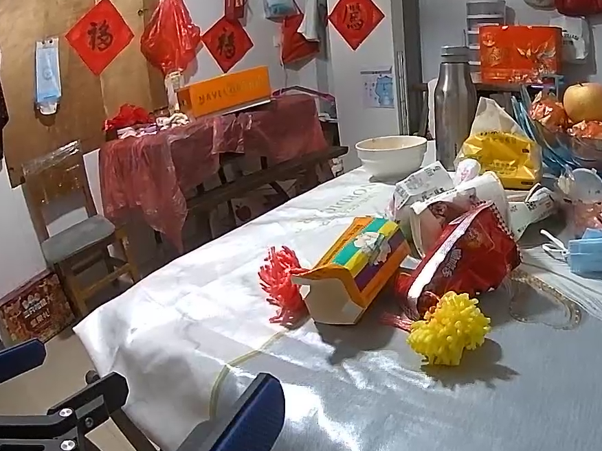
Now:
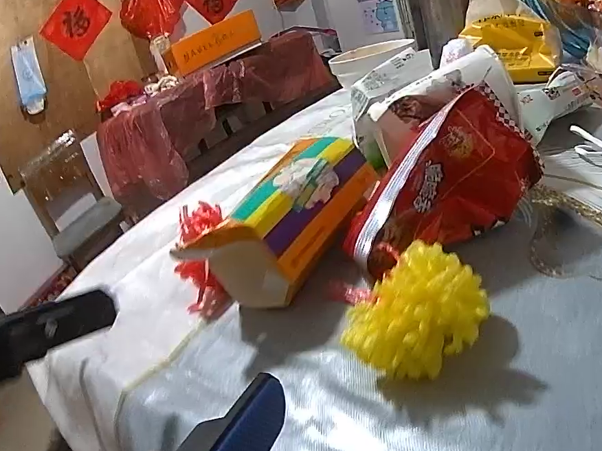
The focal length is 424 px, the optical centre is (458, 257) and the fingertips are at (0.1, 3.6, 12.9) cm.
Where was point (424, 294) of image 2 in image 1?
[460, 316]
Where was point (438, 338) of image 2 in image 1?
[463, 342]
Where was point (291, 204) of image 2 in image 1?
[367, 260]
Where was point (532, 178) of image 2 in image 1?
[513, 264]
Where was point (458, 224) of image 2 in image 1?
[468, 287]
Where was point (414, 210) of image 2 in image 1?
[442, 275]
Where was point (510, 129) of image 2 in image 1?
[505, 232]
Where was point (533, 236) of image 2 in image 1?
[511, 299]
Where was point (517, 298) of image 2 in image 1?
[500, 332]
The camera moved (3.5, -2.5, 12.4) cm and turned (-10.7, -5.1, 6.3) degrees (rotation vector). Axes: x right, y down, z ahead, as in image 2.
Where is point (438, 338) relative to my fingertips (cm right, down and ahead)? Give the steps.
Same point in image 1: (463, 342)
Lens distortion: small
Corrected for the turn = (463, 342) rotated by (10.7, 5.1, -6.3) degrees = (505, 259)
Shift in y = 259 − 338 = -79 px
Pixels from centre = 259 − 257 = 2 px
Depth = (focal length × move down − pixels from centre × move ahead) / shift = (424 × (-2.5) − 2 × 12.4) / (-79) = (-1060 − 24.8) / (-79) = -1084.8 / (-79) = 13.7 cm
Right of the camera = (x − centre x) × depth / focal length = (438 − 458) × 13.7 / 424 = -0.6 cm
Down from the camera = (y − centre y) × depth / focal length = (338 − 257) × 13.7 / 424 = 2.6 cm
Offset = (right, down, depth) − fingertips = (-0.6, 2.6, 13.7) − (0.1, 3.6, 12.9) = (-0.7, -1.0, 0.8) cm
Would the fingertips close on that exact spot? maybe
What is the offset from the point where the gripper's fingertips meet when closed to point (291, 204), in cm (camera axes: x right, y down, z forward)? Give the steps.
Same point in image 1: (367, 260)
Lens distortion: small
Corrected for the turn = (367, 260) rotated by (10.7, 5.1, -6.3) degrees = (401, 189)
Shift in x = 401 − 291 = 110 px
Pixels from centre = 401 − 458 = -57 px
Depth = (focal length × move right − pixels from centre × move ahead) / shift = (424 × 3.5 − (-57) × 12.4) / 110 = (1484 − (-706.8)) / 110 = 2190.8 / 110 = 19.9 cm
Right of the camera ≈ -8.4 cm
Down from the camera ≈ -2.6 cm
Offset = (right, down, depth) − fingertips = (-8.4, -2.6, 19.9) − (0.1, 3.6, 12.9) = (-8.5, -6.2, 7.0) cm
Would the fingertips close on that exact spot? no
